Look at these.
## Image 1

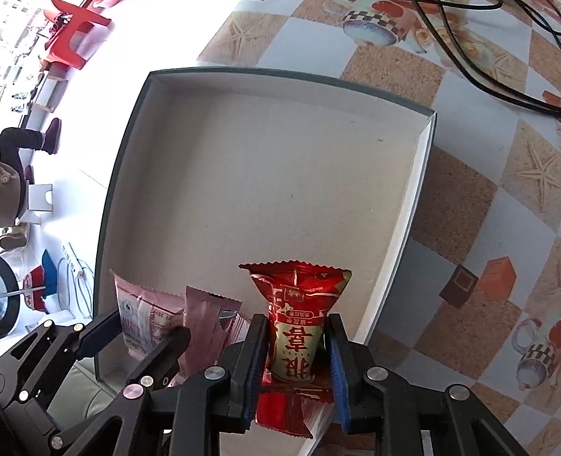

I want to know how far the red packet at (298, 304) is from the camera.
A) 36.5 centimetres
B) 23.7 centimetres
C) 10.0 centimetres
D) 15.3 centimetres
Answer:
C
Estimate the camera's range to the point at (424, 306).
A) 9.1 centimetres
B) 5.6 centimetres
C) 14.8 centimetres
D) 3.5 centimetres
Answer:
C
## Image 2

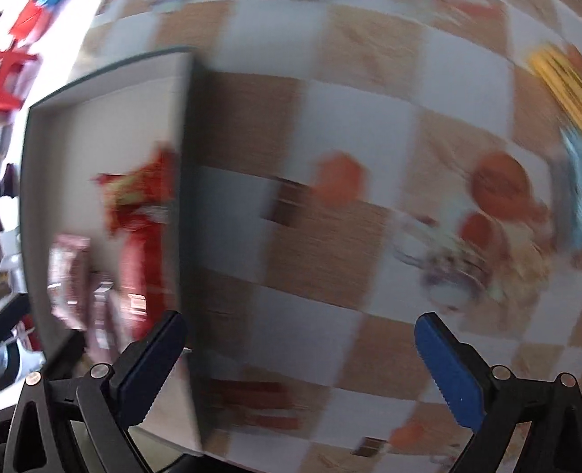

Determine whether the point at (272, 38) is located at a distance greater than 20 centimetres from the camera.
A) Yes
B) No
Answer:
B
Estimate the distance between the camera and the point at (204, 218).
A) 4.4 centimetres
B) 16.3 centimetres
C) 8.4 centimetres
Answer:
B
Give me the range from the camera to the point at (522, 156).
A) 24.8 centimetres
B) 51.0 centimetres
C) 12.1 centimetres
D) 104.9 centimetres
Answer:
C
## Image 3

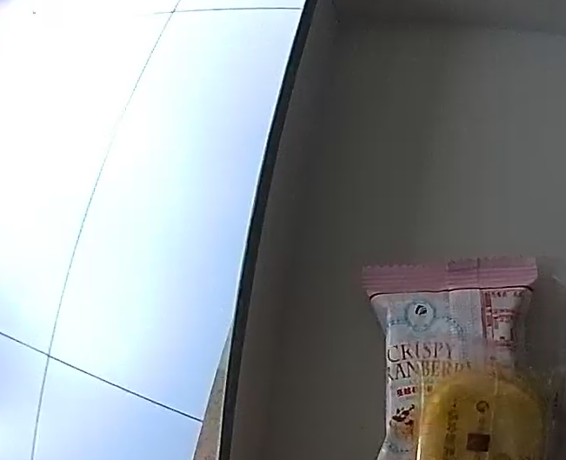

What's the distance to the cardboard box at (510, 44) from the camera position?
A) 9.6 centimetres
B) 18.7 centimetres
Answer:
B
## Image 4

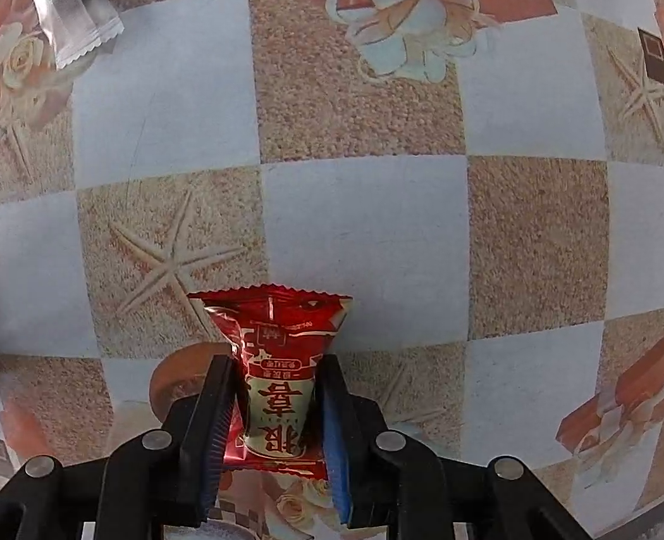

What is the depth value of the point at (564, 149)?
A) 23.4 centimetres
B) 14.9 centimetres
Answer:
A
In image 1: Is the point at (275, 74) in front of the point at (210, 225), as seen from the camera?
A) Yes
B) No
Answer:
A
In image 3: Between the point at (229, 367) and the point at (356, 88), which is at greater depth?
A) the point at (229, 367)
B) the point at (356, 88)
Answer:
B
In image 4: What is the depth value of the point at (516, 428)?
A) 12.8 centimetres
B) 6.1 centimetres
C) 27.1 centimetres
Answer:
C
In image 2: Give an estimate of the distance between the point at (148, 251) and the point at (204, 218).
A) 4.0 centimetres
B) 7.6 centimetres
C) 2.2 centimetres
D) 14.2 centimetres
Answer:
A
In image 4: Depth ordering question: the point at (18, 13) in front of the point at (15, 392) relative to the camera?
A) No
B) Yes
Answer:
B
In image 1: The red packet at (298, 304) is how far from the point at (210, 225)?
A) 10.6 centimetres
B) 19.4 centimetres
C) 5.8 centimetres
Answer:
A
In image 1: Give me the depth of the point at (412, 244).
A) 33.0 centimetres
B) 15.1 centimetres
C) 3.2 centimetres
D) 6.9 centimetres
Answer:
B
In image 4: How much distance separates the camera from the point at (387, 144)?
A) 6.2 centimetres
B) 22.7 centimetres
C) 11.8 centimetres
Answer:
B
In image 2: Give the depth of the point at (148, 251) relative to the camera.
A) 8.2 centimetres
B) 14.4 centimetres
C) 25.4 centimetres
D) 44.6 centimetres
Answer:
B
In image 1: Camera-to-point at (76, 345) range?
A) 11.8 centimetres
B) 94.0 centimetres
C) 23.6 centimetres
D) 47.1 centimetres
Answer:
A
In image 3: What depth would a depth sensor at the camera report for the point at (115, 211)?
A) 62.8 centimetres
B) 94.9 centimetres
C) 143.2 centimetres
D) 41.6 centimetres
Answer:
B
